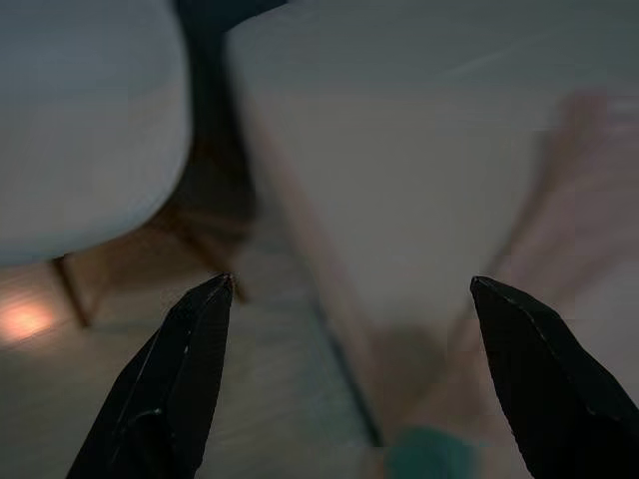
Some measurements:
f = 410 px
- distance camera to the spot at pixel (297, 440): 792 millimeters
- lens-to-spot at pixel (388, 325) distance: 340 millimeters
- measured depth of the spot at pixel (428, 350): 314 millimeters
- Euclidean distance the spot at pixel (421, 305) to the spot at pixel (250, 414): 607 millimeters
- lens-to-spot at pixel (106, 453) distance: 61 millimeters
- the spot at pixel (250, 414) depth (from camera): 821 millimeters
- sensor-to-spot at pixel (421, 305) distance: 344 millimeters
- the spot at pixel (364, 272) observed depth: 377 millimeters
